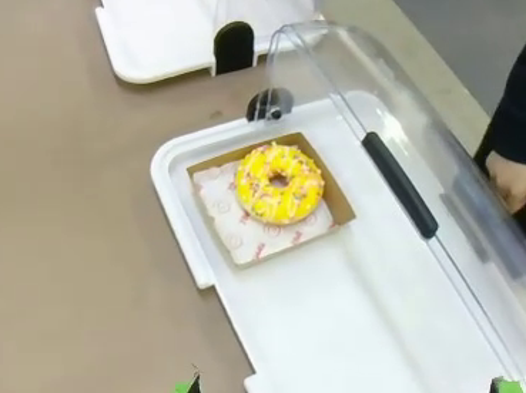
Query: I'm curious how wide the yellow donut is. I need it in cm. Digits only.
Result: 9.3
